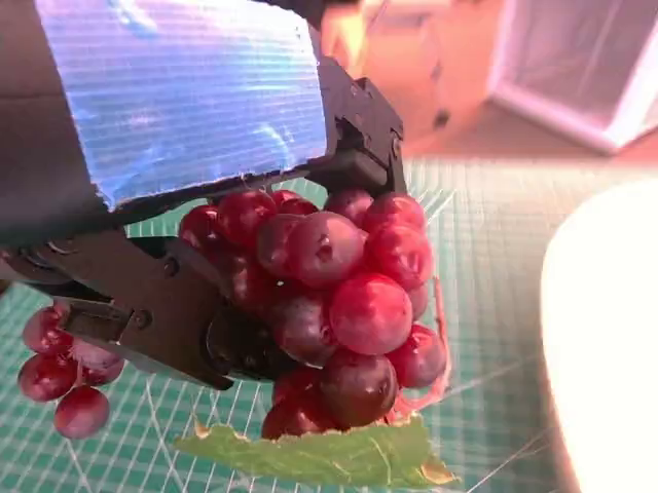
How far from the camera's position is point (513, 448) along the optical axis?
6.87 inches

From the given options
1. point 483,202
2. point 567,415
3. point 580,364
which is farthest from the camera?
point 483,202

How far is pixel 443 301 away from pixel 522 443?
0.082 m

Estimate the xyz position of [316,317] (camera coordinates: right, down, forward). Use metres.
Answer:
(-0.003, 0.015, 0.090)

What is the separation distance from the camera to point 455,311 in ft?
0.750

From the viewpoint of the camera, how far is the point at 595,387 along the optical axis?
0.617ft

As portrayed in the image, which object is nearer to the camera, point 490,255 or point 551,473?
point 551,473

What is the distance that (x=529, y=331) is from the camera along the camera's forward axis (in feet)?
0.708

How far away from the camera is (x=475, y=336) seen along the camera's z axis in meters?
0.216

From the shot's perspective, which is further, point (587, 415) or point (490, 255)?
point (490, 255)

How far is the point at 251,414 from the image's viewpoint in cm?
19.6

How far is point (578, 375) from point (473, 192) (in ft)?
0.506

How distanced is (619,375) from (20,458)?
0.288 m

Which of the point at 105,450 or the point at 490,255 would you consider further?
the point at 490,255

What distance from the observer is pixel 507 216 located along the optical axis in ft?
0.930

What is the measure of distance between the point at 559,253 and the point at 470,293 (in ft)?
0.177

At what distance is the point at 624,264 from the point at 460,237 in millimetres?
92

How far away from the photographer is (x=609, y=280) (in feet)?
0.728

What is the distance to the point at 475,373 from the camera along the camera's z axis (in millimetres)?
201

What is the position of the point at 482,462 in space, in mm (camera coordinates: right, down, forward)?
(66, 92, 171)

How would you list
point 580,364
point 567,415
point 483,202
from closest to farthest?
point 567,415 → point 580,364 → point 483,202

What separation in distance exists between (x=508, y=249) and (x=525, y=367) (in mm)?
86

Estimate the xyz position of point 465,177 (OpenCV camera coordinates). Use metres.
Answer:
(0.110, -0.057, 0.321)
